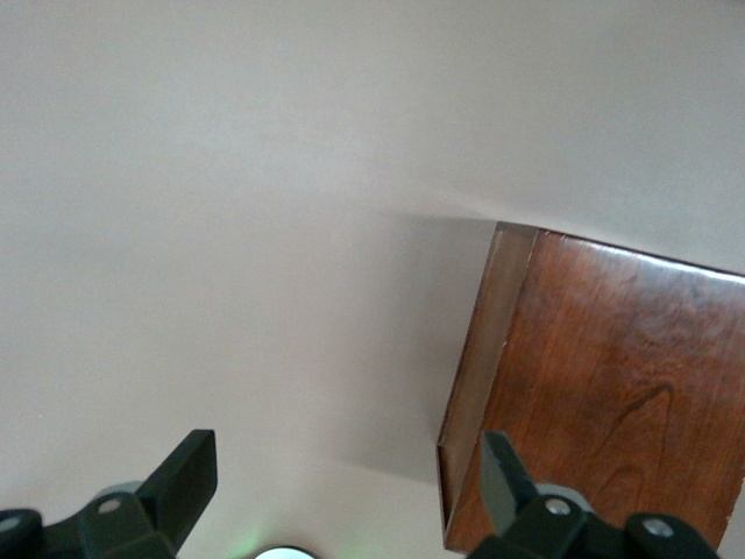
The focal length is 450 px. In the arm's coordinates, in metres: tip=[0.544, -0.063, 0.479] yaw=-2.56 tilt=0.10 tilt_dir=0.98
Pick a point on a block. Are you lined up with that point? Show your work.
Block: pixel (603, 355)
Spot straight below the gripper: (399, 284)
Offset right in the picture: about 0.202 m
Offset up in the picture: about -0.043 m
Picture right, in the arm's axes = (cos(yaw), sin(yaw)) = (cos(-2.56), sin(-2.56)) = (-0.836, -0.549)
Picture up, in the arm's axes = (-sin(yaw), cos(yaw)) = (0.549, -0.836)
Move = offset right * picture right + offset up * picture up = 0.202 * (-0.836, -0.549) + (-0.043) * (0.549, -0.836) = (-0.192, -0.075) m
New position = tip + move = (0.544, -0.063) + (-0.192, -0.075) = (0.352, -0.138) m
Distance to move = sqrt((-0.192)^2 + (-0.075)^2) = 0.206 m
Lined up (within 0.02 m)? 0.206 >= 0.02, so no
